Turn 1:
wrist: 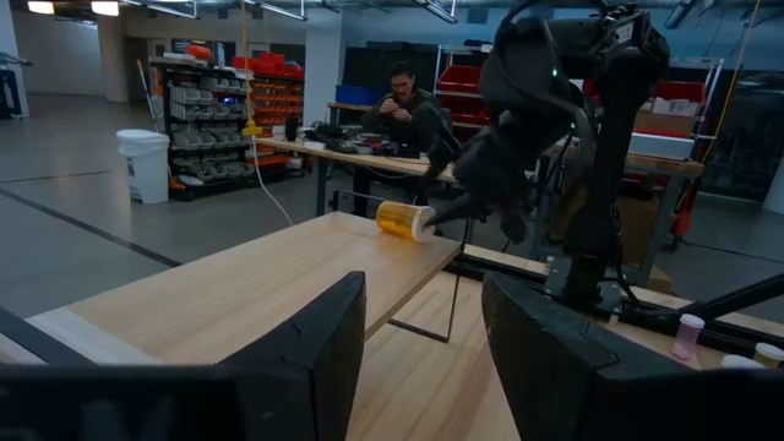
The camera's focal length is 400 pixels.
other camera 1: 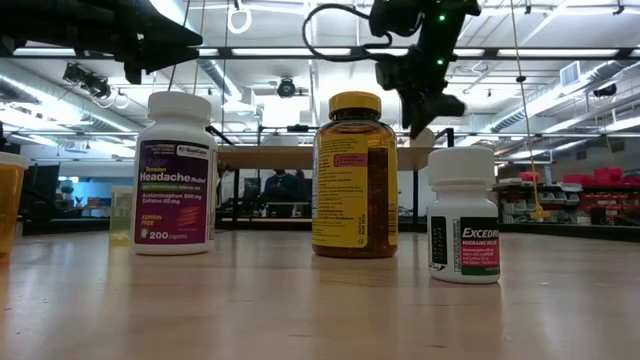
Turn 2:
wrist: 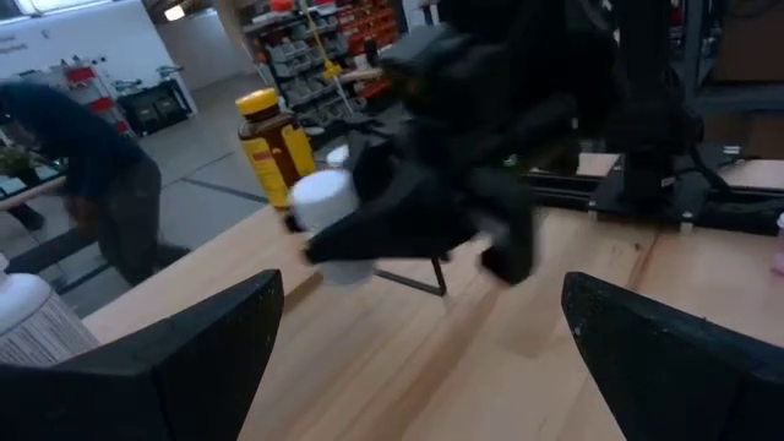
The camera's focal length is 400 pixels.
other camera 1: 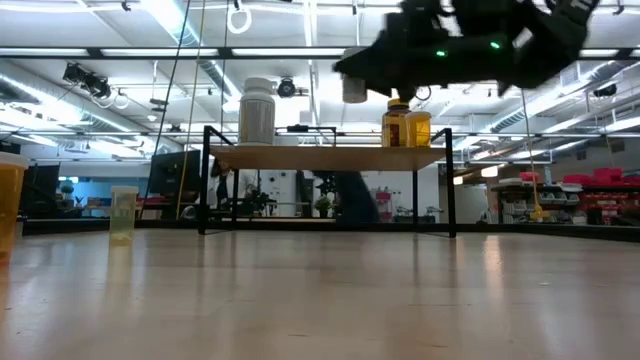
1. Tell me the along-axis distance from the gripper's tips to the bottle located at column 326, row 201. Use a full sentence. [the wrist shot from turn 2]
The bottle located at column 326, row 201 lies ahead of the gripper tips, along the gripper axis, by 4.3 inches.
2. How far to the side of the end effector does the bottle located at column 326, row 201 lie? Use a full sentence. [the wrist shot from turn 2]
Taken left-right from the claw, the bottle located at column 326, row 201 is located 1.9 inches to the left.
